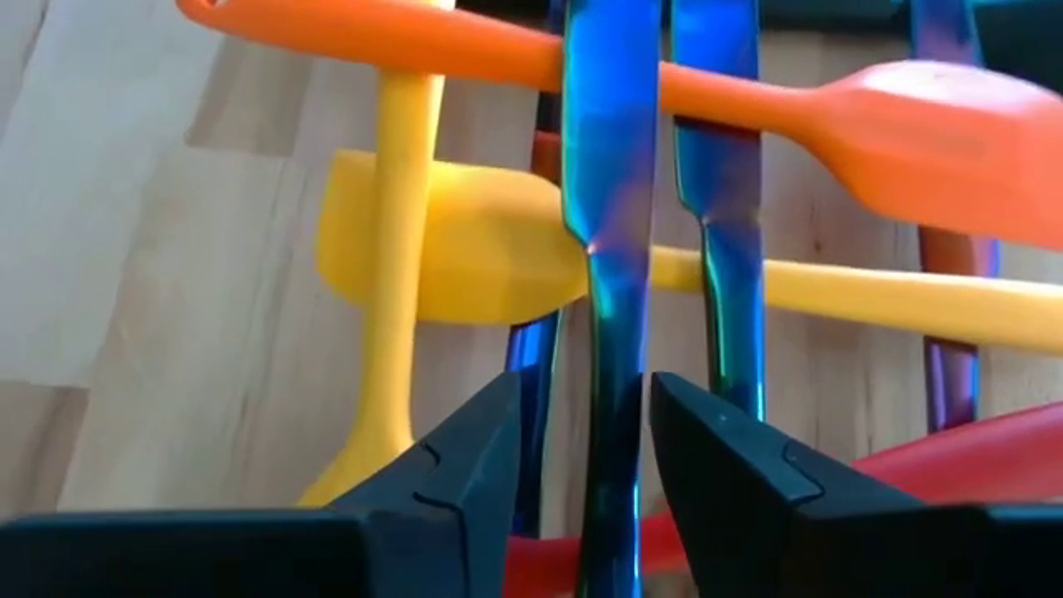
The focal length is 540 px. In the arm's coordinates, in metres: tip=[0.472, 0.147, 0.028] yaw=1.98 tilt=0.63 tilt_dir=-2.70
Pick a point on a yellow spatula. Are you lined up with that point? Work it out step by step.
Yellow spatula: pixel (449, 233)
Going straight down, the gripper lands at: (593, 389)
Error right in the image: about -0.031 m
Error up in the image: about 0.035 m
Image right, in the arm's axes = (cos(yaw), sin(yaw)) = (cos(1.98), sin(1.98)) = (-0.398, 0.917)
Image up, in the arm's axes = (-sin(yaw), cos(yaw)) = (-0.917, -0.398)
Move = error right * image right + error up * image up = -0.031 * (-0.398, 0.917) + 0.035 * (-0.917, -0.398) = (-0.020, -0.042) m
New position = tip + move = (0.472, 0.147) + (-0.020, -0.042) = (0.452, 0.105) m
Length of the move = sqrt((-0.020)^2 + (-0.042)^2) = 0.047 m
Lined up (within 0.02 m)? 0.047 >= 0.02, so no
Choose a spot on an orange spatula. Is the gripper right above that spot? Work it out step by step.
Orange spatula: pixel (899, 135)
Going straight down, the gripper lands at: (593, 389)
Error right in the image: about 0.069 m
Error up in the image: about 0.055 m
Image right, in the arm's axes = (cos(yaw), sin(yaw)) = (cos(1.98), sin(1.98)) = (-0.398, 0.917)
Image up, in the arm's axes = (-sin(yaw), cos(yaw)) = (-0.917, -0.398)
Move = error right * image right + error up * image up = 0.069 * (-0.398, 0.917) + 0.055 * (-0.917, -0.398) = (-0.078, 0.041) m
New position = tip + move = (0.472, 0.147) + (-0.078, 0.041) = (0.394, 0.188) m
Length of the move = sqrt((-0.078)^2 + 0.041^2) = 0.088 m
Lined up (within 0.02 m)? 0.088 >= 0.02, so no
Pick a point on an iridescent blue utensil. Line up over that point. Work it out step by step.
Iridescent blue utensil: pixel (607, 249)
Going straight down, the gripper lands at: (593, 389)
Error right in the image: about 0.003 m
Error up in the image: about 0.027 m
Image right, in the arm's axes = (cos(yaw), sin(yaw)) = (cos(1.98), sin(1.98)) = (-0.398, 0.917)
Image up, in the arm's axes = (-sin(yaw), cos(yaw)) = (-0.917, -0.398)
Move = error right * image right + error up * image up = 0.003 * (-0.398, 0.917) + 0.027 * (-0.917, -0.398) = (-0.026, -0.008) m
New position = tip + move = (0.472, 0.147) + (-0.026, -0.008) = (0.446, 0.139) m
Length of the move = sqrt((-0.026)^2 + (-0.008)^2) = 0.027 m
Lined up already (within 0.02 m)? 0.027 >= 0.02, so no
